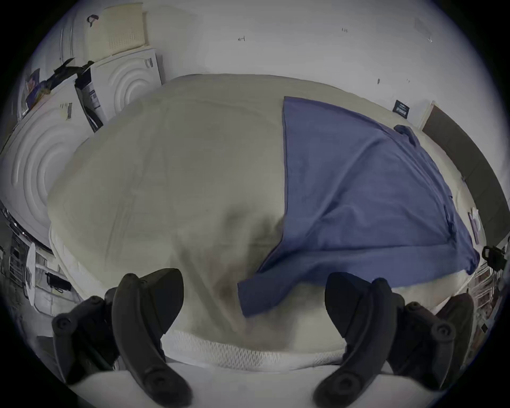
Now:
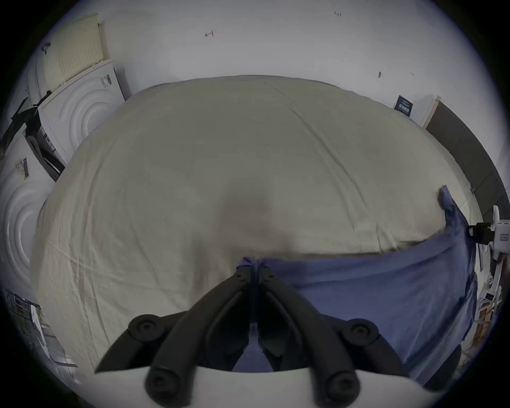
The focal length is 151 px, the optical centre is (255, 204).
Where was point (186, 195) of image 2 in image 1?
[250, 113]
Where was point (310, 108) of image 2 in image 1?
[317, 96]
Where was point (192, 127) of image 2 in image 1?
[243, 94]
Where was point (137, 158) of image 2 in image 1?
[207, 102]
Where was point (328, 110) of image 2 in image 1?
[329, 98]
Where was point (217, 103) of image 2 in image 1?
[255, 86]
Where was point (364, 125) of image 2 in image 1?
[355, 109]
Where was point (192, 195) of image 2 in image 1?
[253, 113]
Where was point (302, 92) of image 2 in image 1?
[313, 88]
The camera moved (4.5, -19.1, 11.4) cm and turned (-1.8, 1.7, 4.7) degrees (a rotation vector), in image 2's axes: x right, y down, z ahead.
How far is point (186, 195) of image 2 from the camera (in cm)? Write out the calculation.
Match in image 1: (250, 113)
Lens distortion: too large to triangulate
Estimated depth ~ 16.4 cm
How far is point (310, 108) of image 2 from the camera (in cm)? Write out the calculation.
Match in image 1: (317, 96)
Lens distortion: too large to triangulate
Estimated depth ~ 30.9 cm
